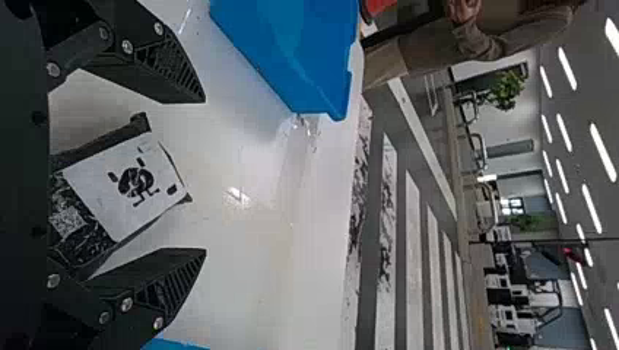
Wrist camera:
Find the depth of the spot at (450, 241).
5445 millimetres
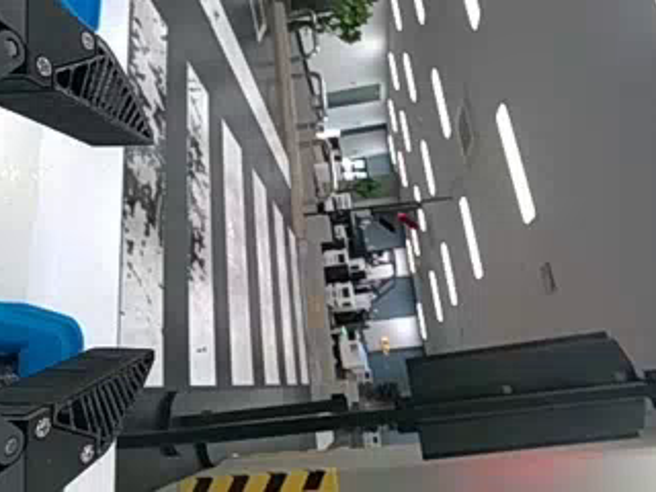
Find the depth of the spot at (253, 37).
5820 millimetres
